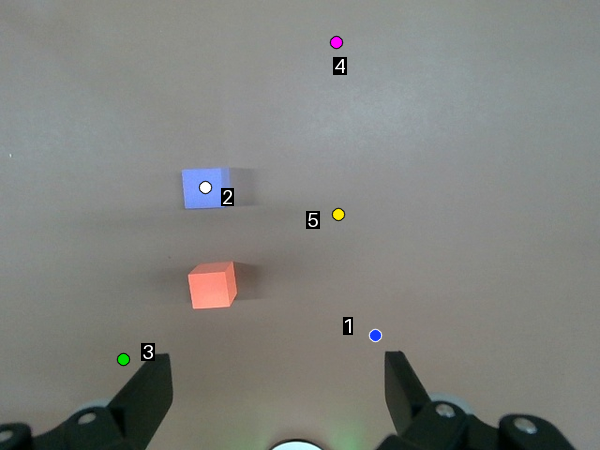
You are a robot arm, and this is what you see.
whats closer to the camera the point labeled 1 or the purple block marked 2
The purple block marked 2

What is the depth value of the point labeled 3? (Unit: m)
About 0.691 m

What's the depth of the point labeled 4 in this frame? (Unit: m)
About 0.565 m

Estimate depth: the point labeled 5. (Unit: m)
About 0.621 m

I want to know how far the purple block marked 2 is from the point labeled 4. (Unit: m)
About 0.304 m

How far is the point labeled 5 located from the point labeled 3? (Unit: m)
About 0.496 m

